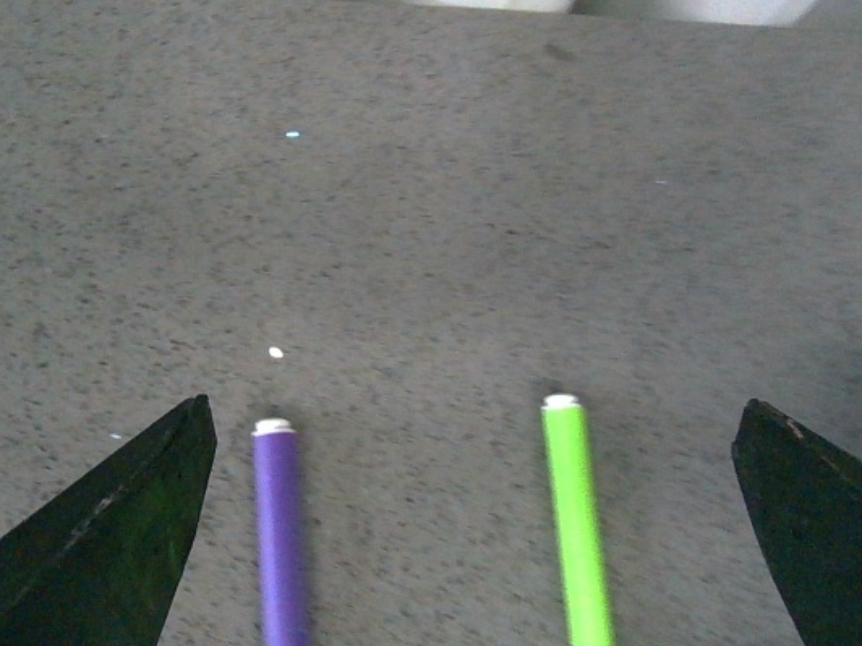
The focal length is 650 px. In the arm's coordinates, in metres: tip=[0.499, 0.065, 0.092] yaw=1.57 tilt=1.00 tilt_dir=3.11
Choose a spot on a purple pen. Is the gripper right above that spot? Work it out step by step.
Purple pen: at (282, 564)
Spot straight below the gripper: (403, 540)
Error right in the image ~ -0.045 m
Error up in the image ~ -0.010 m
Image right, in the arm's axes = (cos(yaw), sin(yaw)) = (cos(1.57), sin(1.57)) = (0.001, 1.000)
Image up, in the arm's axes = (-sin(yaw), cos(yaw)) = (-1.000, 0.001)
Move = error right * image right + error up * image up = -0.045 * (0.001, 1.000) + (-0.010) * (-1.000, 0.001) = (0.010, -0.045) m
Goal = tip + move = (0.499, 0.065) + (0.010, -0.045) = (0.509, 0.020) m
Length of the move = sqrt(0.010**2 + (-0.045)**2) = 0.046 m
Lined up (within 0.02 m)? 0.046 >= 0.02, so no
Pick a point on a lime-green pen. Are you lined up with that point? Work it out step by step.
Lime-green pen: at (588, 612)
Spot straight below the gripper: (403, 540)
Error right in the image ~ 0.068 m
Error up in the image ~ -0.025 m
Image right, in the arm's axes = (cos(yaw), sin(yaw)) = (cos(1.57), sin(1.57)) = (0.001, 1.000)
Image up, in the arm's axes = (-sin(yaw), cos(yaw)) = (-1.000, 0.001)
Move = error right * image right + error up * image up = 0.068 * (0.001, 1.000) + (-0.025) * (-1.000, 0.001) = (0.025, 0.068) m
Goal = tip + move = (0.499, 0.065) + (0.025, 0.068) = (0.524, 0.133) m
Length of the move = sqrt(0.025**2 + 0.068**2) = 0.072 m
Lined up (within 0.02 m)? 0.072 >= 0.02, so no
